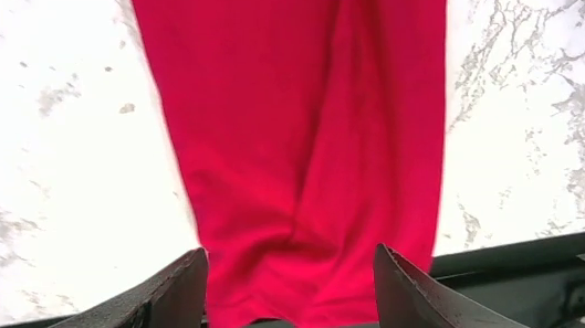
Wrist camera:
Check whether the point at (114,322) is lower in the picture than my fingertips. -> yes
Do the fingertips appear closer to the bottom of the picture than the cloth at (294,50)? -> yes
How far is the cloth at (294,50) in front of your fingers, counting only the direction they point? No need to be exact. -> 16 centimeters
